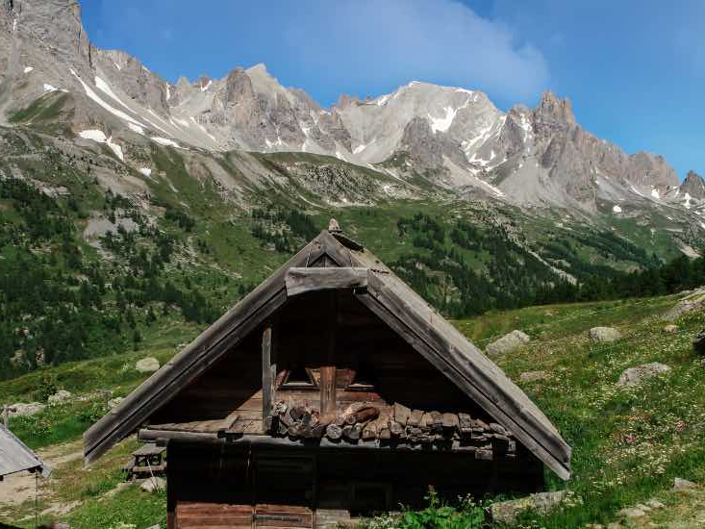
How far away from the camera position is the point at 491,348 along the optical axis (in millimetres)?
43611

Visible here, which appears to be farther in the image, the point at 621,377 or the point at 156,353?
the point at 156,353

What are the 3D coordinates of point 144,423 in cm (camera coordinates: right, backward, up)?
(-364, -882, -279)

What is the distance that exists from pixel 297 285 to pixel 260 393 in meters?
2.39

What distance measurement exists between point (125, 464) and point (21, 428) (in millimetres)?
13525

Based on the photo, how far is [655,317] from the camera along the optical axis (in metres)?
39.2

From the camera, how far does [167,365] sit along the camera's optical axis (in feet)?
27.8

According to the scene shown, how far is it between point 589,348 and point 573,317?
23.2 meters

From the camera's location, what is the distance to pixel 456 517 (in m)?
7.99

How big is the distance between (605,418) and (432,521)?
1165cm

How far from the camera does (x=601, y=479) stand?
1042 centimetres

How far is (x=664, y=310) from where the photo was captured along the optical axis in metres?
41.0

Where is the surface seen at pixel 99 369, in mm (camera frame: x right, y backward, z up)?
(-29086, -57898, -12132)

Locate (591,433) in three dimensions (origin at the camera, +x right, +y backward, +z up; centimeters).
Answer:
(749, -1574, -529)

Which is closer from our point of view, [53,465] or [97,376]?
[53,465]

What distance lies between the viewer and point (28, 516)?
873 inches

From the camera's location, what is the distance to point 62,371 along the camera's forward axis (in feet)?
196

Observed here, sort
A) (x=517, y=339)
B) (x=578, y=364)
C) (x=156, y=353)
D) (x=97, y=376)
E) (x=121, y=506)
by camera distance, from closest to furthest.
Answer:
(x=121, y=506) → (x=578, y=364) → (x=517, y=339) → (x=97, y=376) → (x=156, y=353)

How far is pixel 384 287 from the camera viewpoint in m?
7.78

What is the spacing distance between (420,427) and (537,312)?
61.2 meters

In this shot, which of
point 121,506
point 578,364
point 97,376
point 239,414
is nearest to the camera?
point 239,414

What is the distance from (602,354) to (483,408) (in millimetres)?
22686

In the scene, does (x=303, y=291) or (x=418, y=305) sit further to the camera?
(x=418, y=305)
